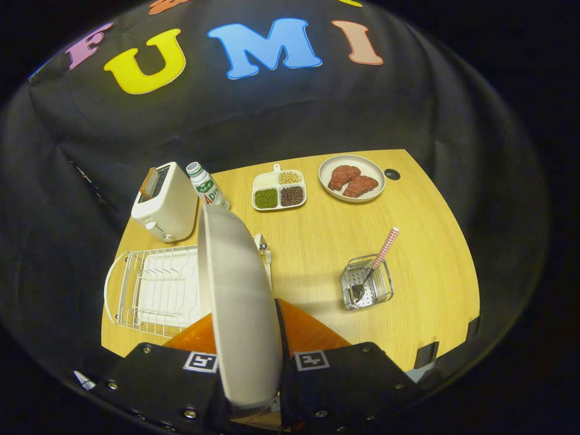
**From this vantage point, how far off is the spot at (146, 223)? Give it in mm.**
403 millimetres

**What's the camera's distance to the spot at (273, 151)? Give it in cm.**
79.5 centimetres

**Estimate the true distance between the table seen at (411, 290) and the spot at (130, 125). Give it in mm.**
1050 millimetres

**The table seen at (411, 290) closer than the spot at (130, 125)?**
yes

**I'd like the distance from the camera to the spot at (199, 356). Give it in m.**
0.056 metres

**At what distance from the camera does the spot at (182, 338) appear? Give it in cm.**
7.2 centimetres

